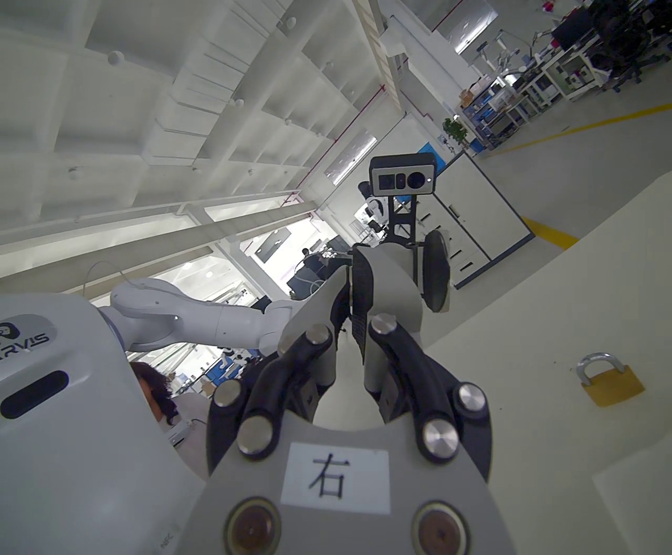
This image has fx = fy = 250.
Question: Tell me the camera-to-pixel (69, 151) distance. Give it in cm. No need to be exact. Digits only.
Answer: 224

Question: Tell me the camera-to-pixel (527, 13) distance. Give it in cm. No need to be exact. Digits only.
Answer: 384

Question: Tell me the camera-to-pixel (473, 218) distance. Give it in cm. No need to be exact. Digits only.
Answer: 207

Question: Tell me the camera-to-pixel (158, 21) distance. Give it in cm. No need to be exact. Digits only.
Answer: 203

